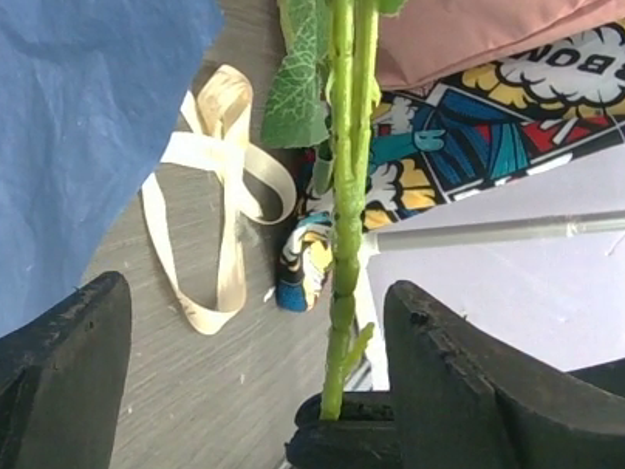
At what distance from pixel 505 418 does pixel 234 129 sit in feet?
1.558

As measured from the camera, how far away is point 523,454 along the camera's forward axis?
6.7 cm

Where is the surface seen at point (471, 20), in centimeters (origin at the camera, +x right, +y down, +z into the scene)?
(13.0, -17.6, 55.3)

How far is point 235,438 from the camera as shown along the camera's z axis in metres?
0.534

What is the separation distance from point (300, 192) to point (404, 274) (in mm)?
292

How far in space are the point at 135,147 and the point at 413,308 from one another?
1.039 feet

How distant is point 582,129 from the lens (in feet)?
1.713

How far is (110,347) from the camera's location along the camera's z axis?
12.3 cm

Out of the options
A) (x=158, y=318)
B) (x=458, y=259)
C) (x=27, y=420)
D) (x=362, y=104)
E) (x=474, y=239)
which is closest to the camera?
(x=27, y=420)

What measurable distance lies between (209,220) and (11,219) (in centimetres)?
20.8

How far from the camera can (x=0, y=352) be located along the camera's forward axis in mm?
93

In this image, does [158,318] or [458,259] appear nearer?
[158,318]

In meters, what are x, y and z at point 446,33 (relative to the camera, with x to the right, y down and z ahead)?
(0.112, -0.170, 0.566)

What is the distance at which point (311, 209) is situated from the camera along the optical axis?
59.9cm

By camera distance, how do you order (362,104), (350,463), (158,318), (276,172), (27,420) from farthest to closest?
1. (276,172)
2. (158,318)
3. (350,463)
4. (362,104)
5. (27,420)

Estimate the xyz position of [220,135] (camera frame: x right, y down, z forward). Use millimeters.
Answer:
(-72, -77, 515)

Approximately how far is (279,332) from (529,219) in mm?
353

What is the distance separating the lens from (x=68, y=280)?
1.143 feet

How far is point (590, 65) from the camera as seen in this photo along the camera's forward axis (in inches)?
21.17

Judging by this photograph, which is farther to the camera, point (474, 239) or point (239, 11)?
point (474, 239)

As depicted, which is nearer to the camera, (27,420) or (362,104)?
(27,420)

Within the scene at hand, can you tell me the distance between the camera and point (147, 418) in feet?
1.362

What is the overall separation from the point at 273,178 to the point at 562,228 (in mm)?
350
